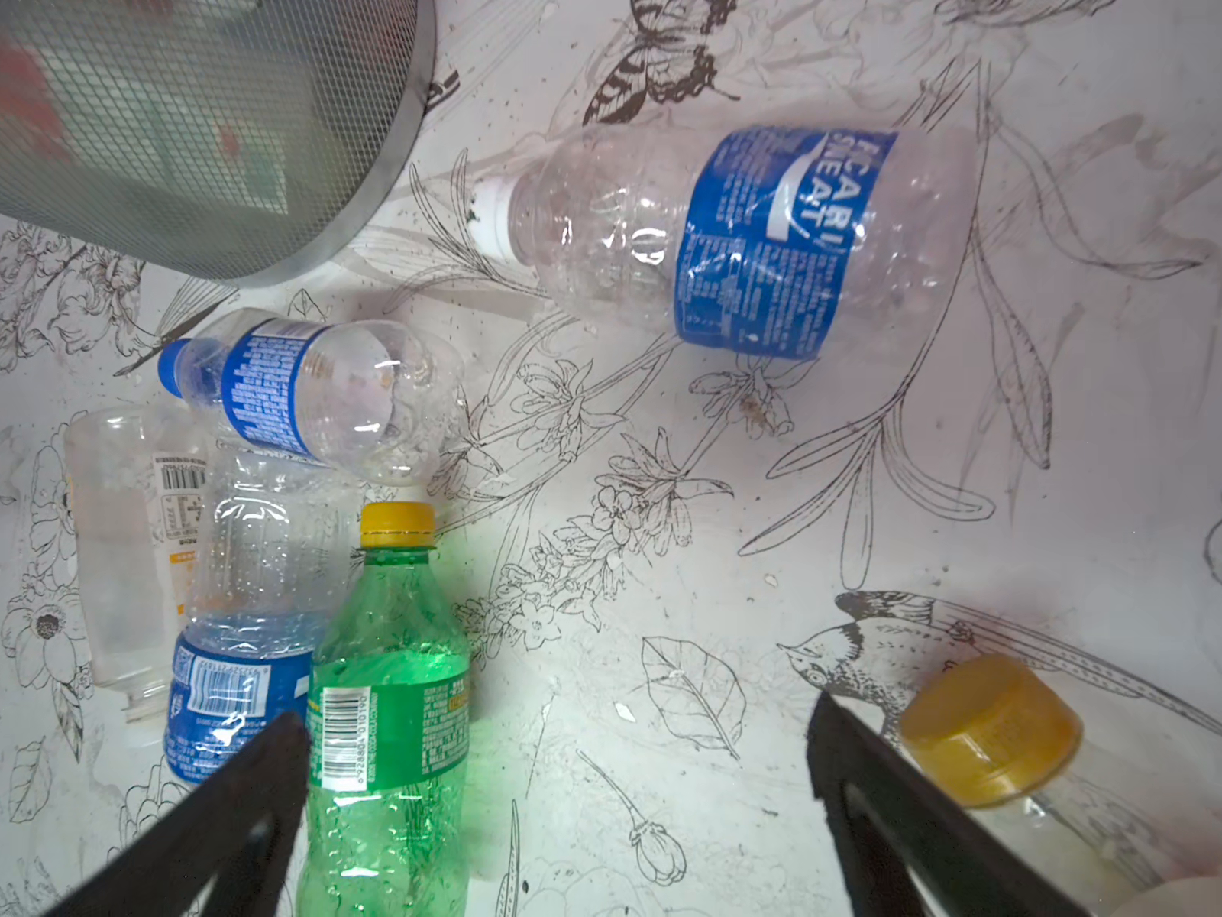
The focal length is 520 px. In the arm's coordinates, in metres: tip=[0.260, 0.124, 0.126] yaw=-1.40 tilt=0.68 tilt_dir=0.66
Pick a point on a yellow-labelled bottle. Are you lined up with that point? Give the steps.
Yellow-labelled bottle: pixel (1124, 842)
Going straight down, the gripper lands at: (668, 623)
Offset right in the picture: about 0.134 m
Offset up in the picture: about -0.052 m
Picture right, in the arm's axes = (cos(yaw), sin(yaw)) = (cos(-1.40), sin(-1.40)) = (0.170, -0.985)
Picture up, in the arm's axes = (-sin(yaw), cos(yaw)) = (0.985, 0.170)
Move = offset right * picture right + offset up * picture up = 0.134 * (0.170, -0.985) + (-0.052) * (0.985, 0.170) = (-0.028, -0.141) m
New position = tip + move = (0.260, 0.124) + (-0.028, -0.141) = (0.232, -0.017) m
Length of the move = sqrt((-0.028)^2 + (-0.141)^2) = 0.144 m
Lined up (within 0.02 m)? 0.144 >= 0.02, so no
